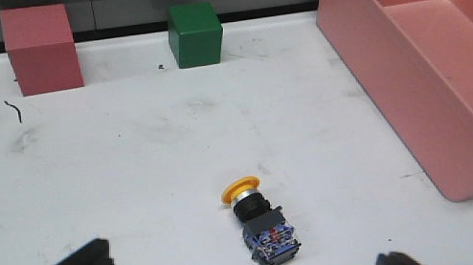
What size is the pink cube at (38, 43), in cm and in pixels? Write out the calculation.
Physical size ≈ 8.2 cm
Opposite edges: (30, 6), (50, 91)
Apparent size = √((50 - 30)² + (91 - 6)²) = 87 px
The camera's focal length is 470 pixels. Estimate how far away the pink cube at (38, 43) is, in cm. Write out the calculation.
Distance = focal length × physical size / apparent size = 470 × 8.2 / 87 = 44.3 cm
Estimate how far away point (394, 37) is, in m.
0.46
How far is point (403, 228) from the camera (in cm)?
43.8
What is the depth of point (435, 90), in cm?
42.5
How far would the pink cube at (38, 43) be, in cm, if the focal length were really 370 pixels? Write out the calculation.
Distance = focal length × physical size / apparent size = 370 × 8.2 / 87 = 34.9 cm
